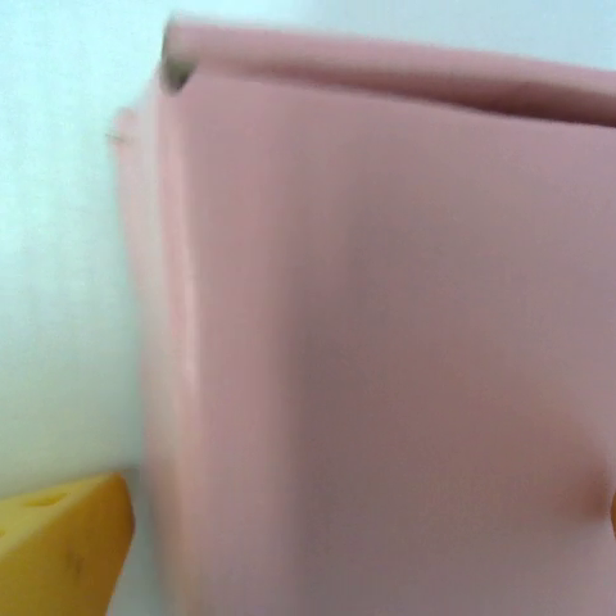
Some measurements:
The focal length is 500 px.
pointing at the pink paper box at [431, 322]: required horizontal and vertical move
[inches] 0.4 inches to the right and 1.3 inches up
How far in front of the end effector tip, along its axis, is the pink paper box at [431, 322]? [inches] about 0.3 inches
